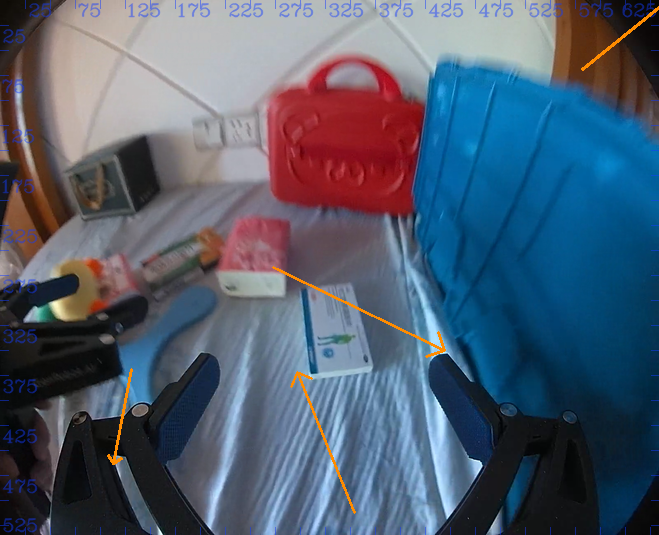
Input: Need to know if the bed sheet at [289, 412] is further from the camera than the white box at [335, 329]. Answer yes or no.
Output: no
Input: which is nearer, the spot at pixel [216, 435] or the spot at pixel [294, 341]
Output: the spot at pixel [216, 435]
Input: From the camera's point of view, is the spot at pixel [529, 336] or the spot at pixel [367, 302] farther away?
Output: the spot at pixel [367, 302]
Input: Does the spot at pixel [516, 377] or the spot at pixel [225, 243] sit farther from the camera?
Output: the spot at pixel [225, 243]
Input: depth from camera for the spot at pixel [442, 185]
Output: 22.1 cm
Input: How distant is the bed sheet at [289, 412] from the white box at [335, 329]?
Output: 10.5 cm
